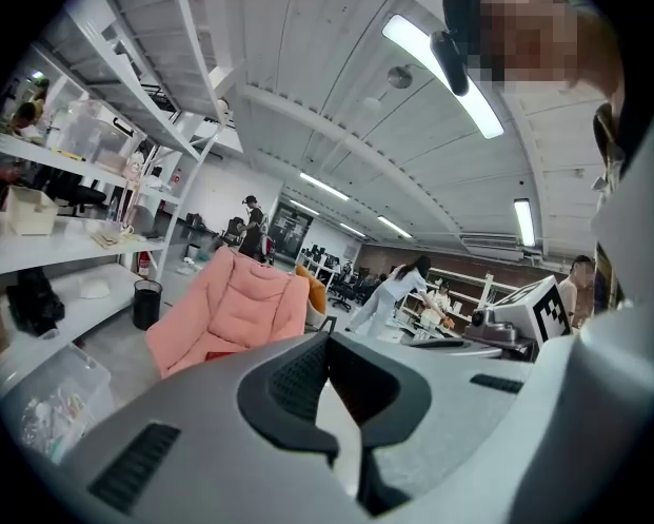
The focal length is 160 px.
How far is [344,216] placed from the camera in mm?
5211

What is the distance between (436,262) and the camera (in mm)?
4150

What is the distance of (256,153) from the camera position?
3.324 metres

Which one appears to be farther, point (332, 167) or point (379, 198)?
point (379, 198)

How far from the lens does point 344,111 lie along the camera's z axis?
1.552 metres

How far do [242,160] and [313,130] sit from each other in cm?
322.2

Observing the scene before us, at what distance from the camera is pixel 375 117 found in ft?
4.873

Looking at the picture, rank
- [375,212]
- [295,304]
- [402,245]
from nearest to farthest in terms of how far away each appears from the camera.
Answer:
[295,304]
[375,212]
[402,245]

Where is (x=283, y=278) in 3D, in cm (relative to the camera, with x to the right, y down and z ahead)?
(-28.1, 11.1, 101.2)

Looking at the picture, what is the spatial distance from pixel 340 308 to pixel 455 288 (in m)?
2.913

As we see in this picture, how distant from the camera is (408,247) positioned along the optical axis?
514.8cm

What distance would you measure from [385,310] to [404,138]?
2471 mm

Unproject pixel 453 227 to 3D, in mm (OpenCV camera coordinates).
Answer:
(2862, -771, 2977)

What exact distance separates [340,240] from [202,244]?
428.8 cm

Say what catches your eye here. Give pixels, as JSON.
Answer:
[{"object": "book", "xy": [219, 355]}]

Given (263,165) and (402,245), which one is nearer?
(263,165)

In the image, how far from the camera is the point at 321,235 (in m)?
5.173

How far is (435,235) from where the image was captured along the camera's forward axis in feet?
12.612
